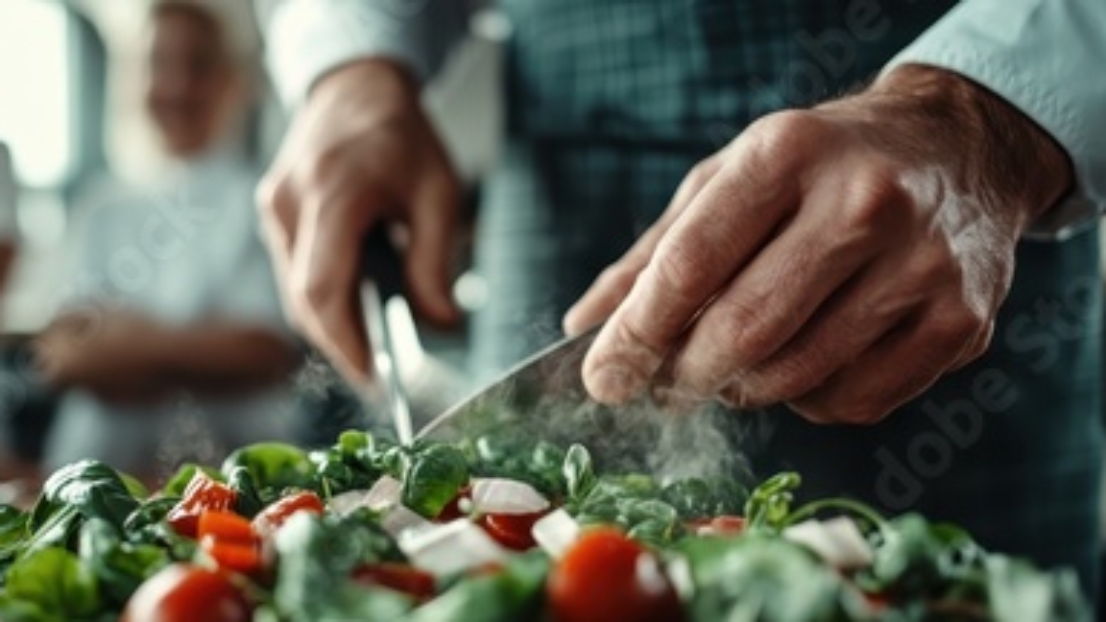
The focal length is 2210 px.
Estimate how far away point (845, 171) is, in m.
0.737
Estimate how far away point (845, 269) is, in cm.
74.5
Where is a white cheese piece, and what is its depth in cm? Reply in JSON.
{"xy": [450, 548], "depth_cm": 61.9}
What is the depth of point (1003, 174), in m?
0.806
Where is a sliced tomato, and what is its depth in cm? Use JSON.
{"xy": [182, 614], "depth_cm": 58.0}
